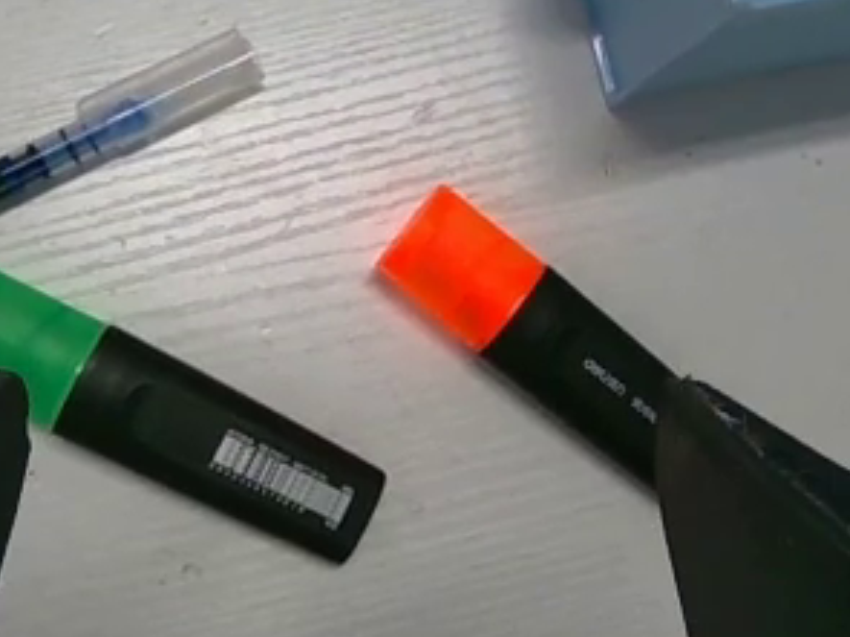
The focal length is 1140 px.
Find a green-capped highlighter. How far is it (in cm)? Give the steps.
Pixel: (105, 390)
Endpoints: (133, 467), (184, 364)
Size in pixels = √((184 - 133)² + (467 - 364)²) = 115 px
Physical size ≈ 2.5 cm
Depth = focal length · physical size / size in pixels = 1140 · 2.5 / 115 = 24.8 cm
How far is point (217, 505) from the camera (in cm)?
25.5
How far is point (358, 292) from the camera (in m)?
0.276
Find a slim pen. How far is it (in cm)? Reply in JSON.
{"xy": [208, 76], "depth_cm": 27.5}
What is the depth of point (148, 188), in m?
0.272
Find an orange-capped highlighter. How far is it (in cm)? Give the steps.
Pixel: (459, 263)
Endpoints: (511, 375), (578, 293)
Size in pixels = √((578 - 511)² + (375 - 293)²) = 106 px
Physical size ≈ 2.5 cm
Depth = focal length · physical size / size in pixels = 1140 · 2.5 / 106 = 26.9 cm
